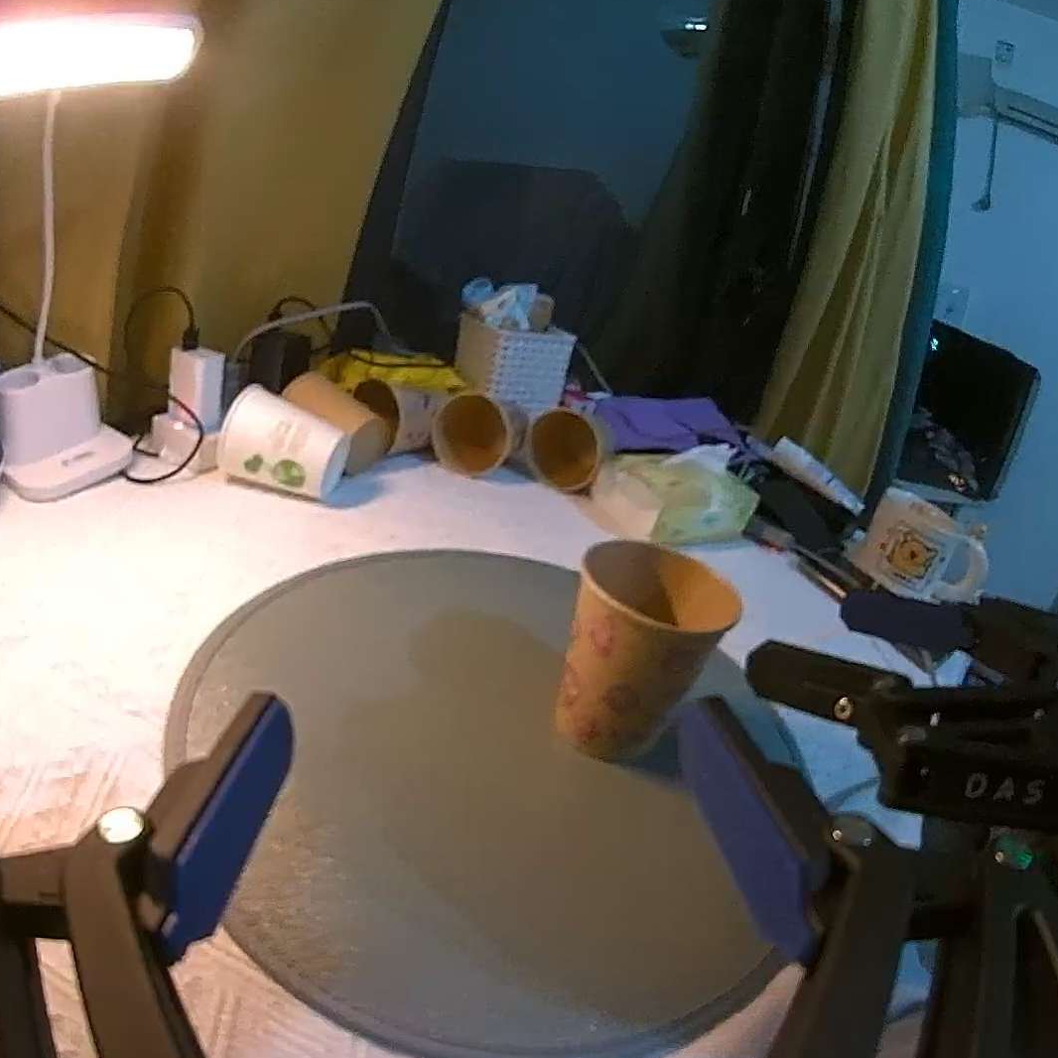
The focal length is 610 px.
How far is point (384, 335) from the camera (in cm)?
59.9
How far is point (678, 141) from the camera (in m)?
0.927
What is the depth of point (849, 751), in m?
0.315
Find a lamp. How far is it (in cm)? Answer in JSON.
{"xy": [58, 445], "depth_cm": 38.5}
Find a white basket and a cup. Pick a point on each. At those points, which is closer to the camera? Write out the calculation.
White basket: pixel (521, 369), depth ≈ 62.1 cm
Cup: pixel (609, 714), depth ≈ 26.1 cm
Depths: 26.1 < 62.1
Closer to the camera: cup
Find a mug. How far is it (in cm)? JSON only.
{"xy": [912, 544], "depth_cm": 49.3}
